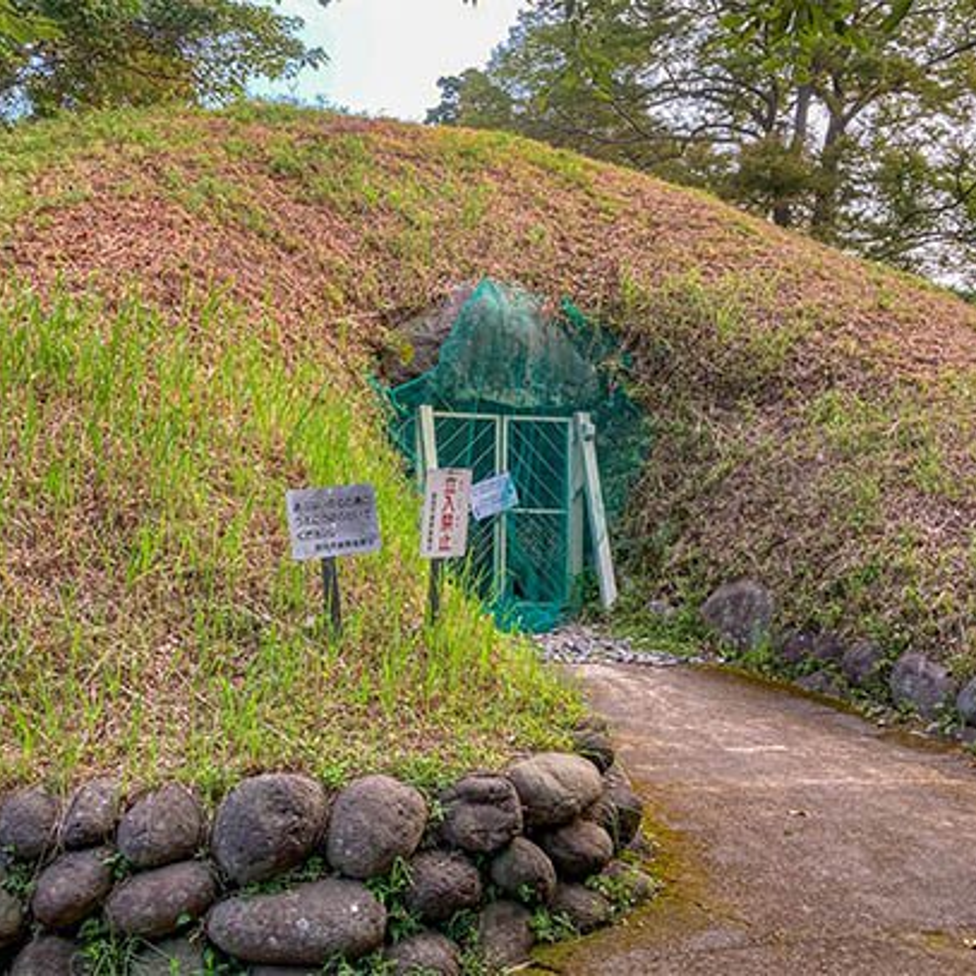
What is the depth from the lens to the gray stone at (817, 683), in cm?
521.5
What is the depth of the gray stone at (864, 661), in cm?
503.1
